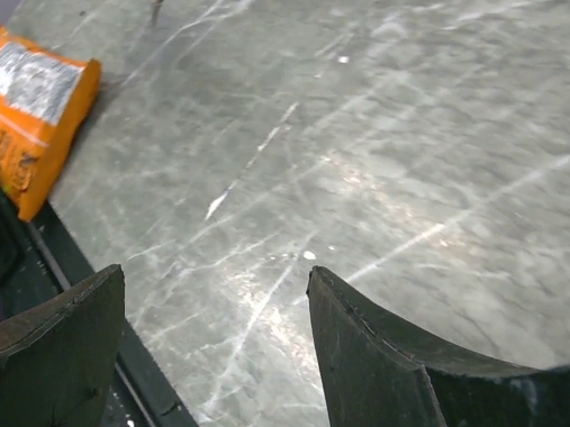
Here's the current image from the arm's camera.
Prompt: left or right of the gripper, the orange snack bag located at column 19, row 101?
A) left
B) right
Response: A

Prompt: Robot, how far forward along the gripper's axis is the orange snack bag from your fingertips?
A) 297 millimetres
B) 139 millimetres
C) 1371 millimetres
D) 639 millimetres
Response: A

